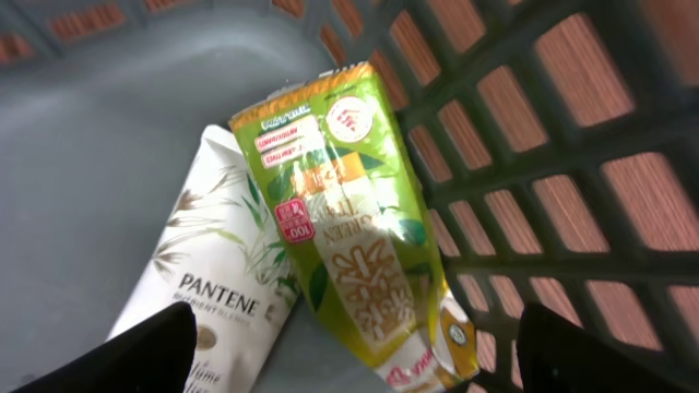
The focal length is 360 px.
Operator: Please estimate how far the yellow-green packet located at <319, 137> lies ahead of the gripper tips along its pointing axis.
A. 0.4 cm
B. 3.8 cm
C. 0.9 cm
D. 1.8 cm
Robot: B
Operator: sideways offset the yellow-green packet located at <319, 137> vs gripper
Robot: 0.9 cm to the left.
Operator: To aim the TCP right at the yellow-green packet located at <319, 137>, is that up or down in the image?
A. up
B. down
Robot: A
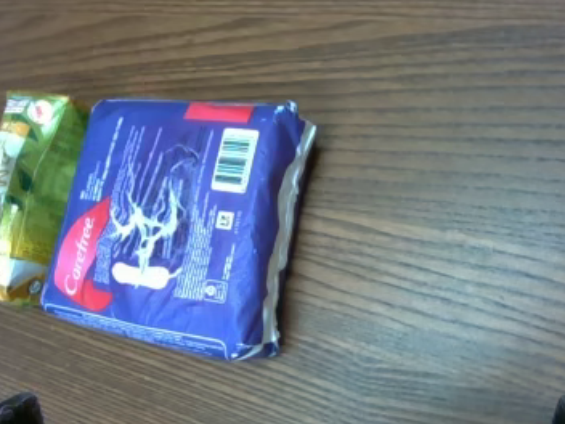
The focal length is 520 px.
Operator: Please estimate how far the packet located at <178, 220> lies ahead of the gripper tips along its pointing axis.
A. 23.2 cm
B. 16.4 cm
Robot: B
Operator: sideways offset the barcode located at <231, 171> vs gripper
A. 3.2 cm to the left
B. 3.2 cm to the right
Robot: A
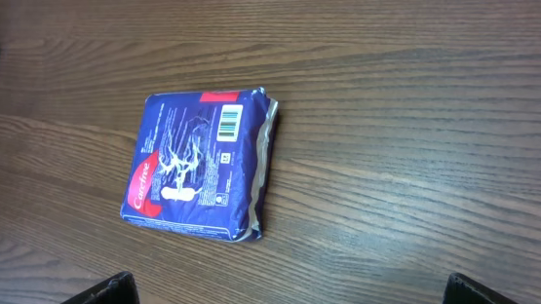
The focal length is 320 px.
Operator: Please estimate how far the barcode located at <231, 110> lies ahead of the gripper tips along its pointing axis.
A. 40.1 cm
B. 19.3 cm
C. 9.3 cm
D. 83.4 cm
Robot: B
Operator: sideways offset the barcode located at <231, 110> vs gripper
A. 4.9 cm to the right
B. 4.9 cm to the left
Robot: B
